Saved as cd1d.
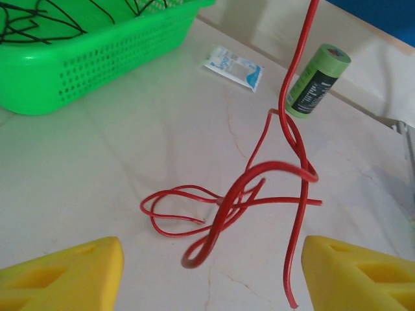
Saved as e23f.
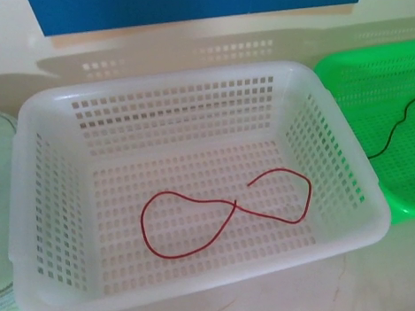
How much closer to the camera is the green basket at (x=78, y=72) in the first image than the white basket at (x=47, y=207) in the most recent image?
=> 0.094 m.
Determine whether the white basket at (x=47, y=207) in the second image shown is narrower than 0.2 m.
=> No.
